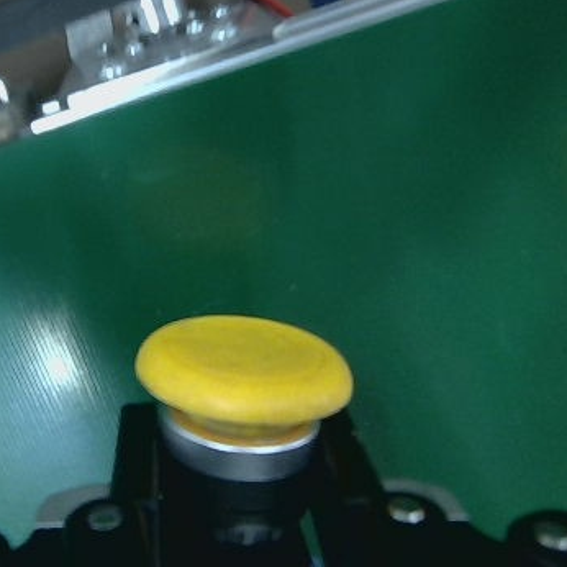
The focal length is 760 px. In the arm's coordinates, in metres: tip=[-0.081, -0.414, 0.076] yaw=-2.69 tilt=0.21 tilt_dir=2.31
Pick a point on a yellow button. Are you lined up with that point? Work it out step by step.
Yellow button: pixel (241, 374)
Where the gripper would land: (219, 396)
Error right in the image: about 0.000 m
Error up in the image: about 0.028 m
Image right, in the arm's axes = (cos(yaw), sin(yaw)) = (cos(-2.69), sin(-2.69)) = (-0.900, -0.436)
Image up, in the arm's axes = (-sin(yaw), cos(yaw)) = (0.436, -0.900)
Move = error right * image right + error up * image up = 0.000 * (-0.900, -0.436) + 0.028 * (0.436, -0.900) = (0.012, -0.025) m
Target = tip + move = (-0.081, -0.414) + (0.012, -0.025) = (-0.069, -0.439) m
Distance to move = sqrt(0.012^2 + (-0.025)^2) = 0.028 m
Lined up (within 0.02 m)? 0.028 >= 0.02, so no
